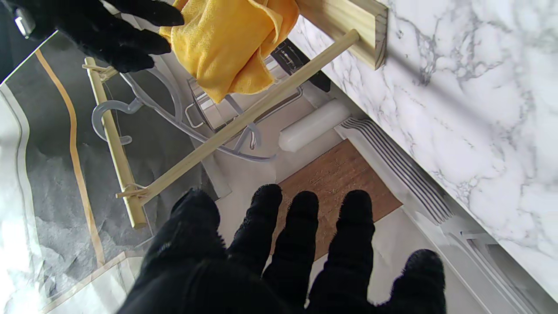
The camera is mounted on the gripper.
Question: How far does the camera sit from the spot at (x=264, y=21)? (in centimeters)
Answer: 29.4 centimeters.

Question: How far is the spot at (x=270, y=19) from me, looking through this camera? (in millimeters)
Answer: The depth is 294 millimeters.

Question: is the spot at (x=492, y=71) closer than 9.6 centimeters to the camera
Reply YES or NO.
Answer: NO

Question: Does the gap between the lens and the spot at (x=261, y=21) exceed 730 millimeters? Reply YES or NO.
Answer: NO

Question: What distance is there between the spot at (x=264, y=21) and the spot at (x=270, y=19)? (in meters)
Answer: Around 0.007 meters.

